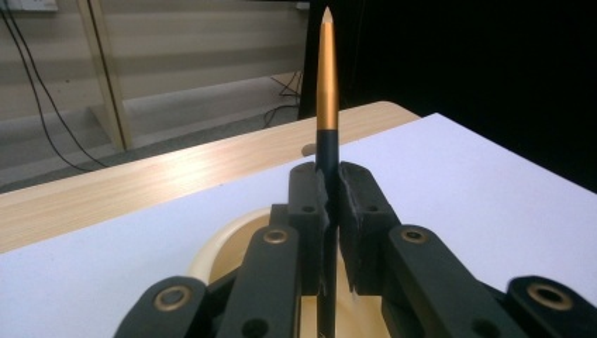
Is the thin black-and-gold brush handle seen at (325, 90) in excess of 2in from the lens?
yes
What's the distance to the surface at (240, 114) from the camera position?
72.7in or so.
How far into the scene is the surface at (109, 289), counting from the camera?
It's 8.0in away.
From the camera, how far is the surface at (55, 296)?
Maybe 7.7in.
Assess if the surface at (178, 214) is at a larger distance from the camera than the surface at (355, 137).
no
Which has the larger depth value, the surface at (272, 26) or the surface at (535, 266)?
The more distant is the surface at (272, 26).
